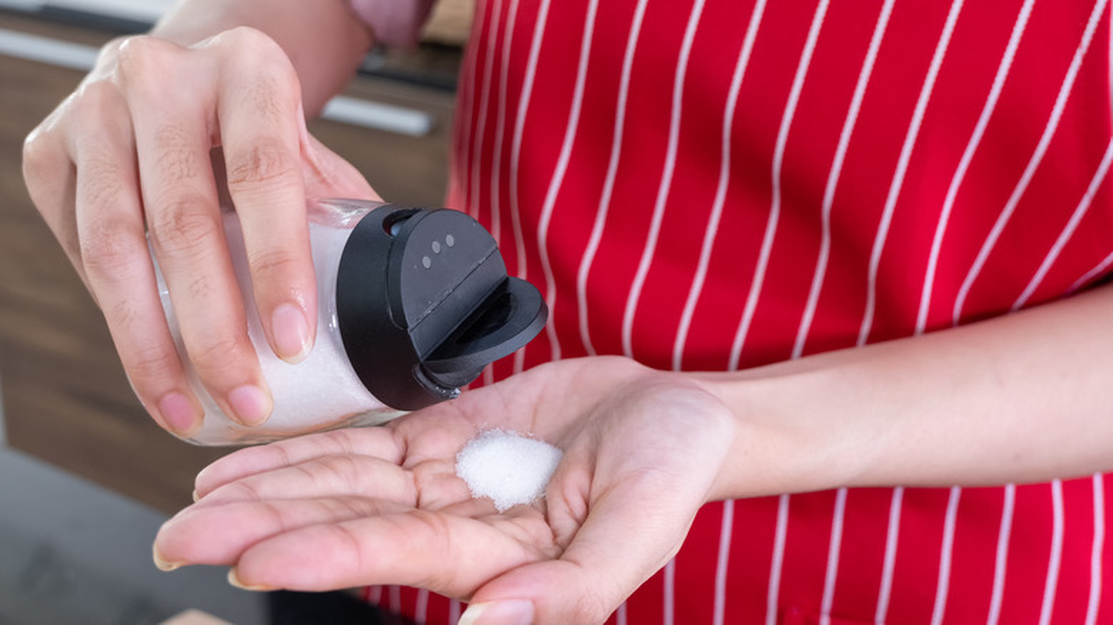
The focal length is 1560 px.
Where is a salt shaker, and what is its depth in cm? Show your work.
Position in the image: (378, 320)
Endpoints: (199, 397), (504, 266)
Apparent span = sqrt((504 - 199)**2 + (397 - 266)**2) = 332 px
Actual span ~ 8.7 cm
Distance = focal length * actual span / apparent span = 1560 * 8.7 / 332 = 40.9 cm
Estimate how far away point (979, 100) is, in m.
0.46
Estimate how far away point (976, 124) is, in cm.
46.6
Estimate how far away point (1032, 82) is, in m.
0.46
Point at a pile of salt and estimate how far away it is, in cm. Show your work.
Position in the image: (507, 467)
Endpoints: (457, 464), (555, 468)
Apparent span = sqrt((555 - 457)**2 + (468 - 464)**2) = 98 px
Actual span ~ 2.8 cm
Distance = focal length * actual span / apparent span = 1560 * 2.8 / 98 = 44.6 cm
